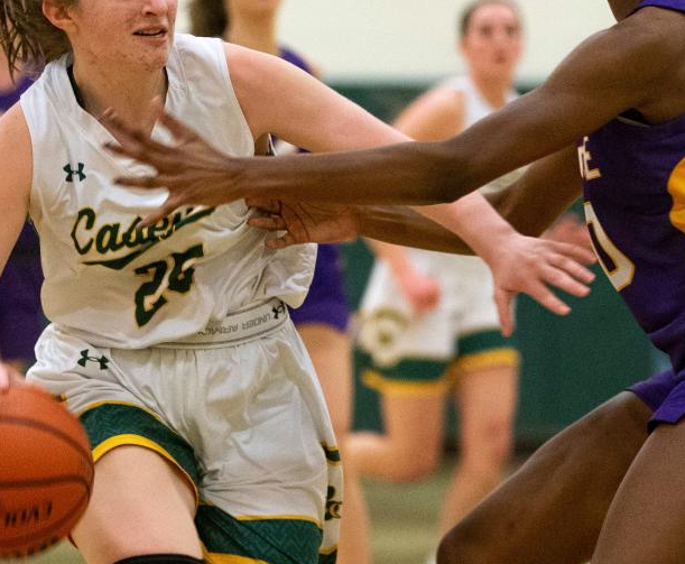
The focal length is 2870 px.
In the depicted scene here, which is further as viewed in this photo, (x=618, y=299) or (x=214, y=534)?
(x=618, y=299)

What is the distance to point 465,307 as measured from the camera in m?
10.1

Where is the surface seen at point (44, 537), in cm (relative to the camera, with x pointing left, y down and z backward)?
(49, 42, -471)

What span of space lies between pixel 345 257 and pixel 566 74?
1282 centimetres

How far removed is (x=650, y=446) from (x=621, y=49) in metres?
0.68

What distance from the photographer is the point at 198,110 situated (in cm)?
529

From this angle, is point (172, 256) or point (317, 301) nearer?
point (172, 256)

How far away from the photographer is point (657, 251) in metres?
5.04

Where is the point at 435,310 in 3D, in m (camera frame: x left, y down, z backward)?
(-0.33, 0.10, -10.07)

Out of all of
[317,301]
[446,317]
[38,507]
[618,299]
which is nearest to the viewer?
[38,507]

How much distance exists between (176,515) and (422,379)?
201 inches

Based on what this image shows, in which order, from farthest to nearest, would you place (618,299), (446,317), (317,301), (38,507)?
(618,299) → (446,317) → (317,301) → (38,507)

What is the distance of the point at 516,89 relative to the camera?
1764cm

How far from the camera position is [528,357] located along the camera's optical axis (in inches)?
687

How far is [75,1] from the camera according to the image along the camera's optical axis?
5.25m

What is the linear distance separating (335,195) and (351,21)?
14.4 meters

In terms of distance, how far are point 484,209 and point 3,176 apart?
2.99 feet

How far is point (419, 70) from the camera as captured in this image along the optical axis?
753 inches

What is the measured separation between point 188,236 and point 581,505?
88 cm

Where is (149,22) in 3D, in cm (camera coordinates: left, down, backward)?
(34, -46, -513)

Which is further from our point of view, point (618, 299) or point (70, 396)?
point (618, 299)

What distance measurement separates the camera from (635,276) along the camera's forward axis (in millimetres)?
5134

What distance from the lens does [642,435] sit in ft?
17.6
